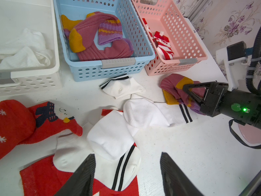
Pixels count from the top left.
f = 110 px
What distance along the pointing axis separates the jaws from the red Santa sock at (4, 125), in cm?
8.0
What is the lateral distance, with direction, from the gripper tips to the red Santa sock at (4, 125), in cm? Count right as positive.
-20.6
